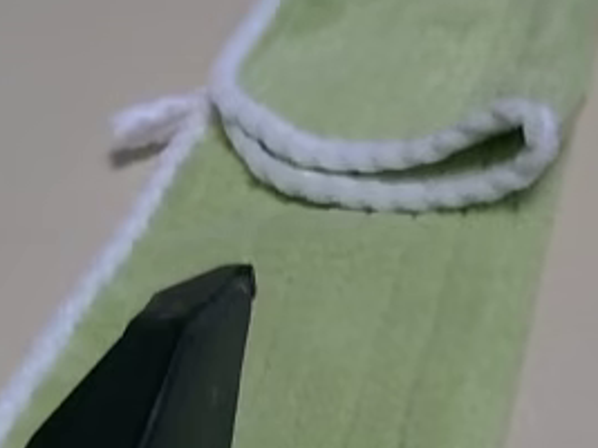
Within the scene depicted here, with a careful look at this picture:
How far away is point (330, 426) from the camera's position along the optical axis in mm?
214

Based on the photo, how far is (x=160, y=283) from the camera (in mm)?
249

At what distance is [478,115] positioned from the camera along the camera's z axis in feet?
0.820

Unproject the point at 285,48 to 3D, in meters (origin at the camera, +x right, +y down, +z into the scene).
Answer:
(-0.004, -0.059, 0.300)

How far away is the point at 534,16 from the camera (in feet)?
1.014

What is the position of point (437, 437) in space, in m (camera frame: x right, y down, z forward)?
(0.033, 0.051, 0.209)

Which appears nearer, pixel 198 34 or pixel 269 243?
pixel 269 243

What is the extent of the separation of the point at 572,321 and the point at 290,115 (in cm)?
10.6

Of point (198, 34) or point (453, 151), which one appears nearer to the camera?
point (453, 151)

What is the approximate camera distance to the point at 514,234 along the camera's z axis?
25.2 cm

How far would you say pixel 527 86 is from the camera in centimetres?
28.0

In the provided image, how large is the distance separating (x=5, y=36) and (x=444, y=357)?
0.241 metres

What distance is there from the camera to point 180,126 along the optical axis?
0.308m

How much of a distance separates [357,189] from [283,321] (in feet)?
0.153

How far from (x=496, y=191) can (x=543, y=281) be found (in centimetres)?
2.9

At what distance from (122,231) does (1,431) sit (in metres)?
0.067

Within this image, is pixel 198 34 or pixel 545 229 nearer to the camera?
pixel 545 229

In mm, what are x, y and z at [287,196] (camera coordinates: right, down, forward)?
(-3, -8, 265)

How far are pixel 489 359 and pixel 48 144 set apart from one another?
6.92 inches

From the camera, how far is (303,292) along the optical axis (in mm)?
241

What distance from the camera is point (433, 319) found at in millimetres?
232
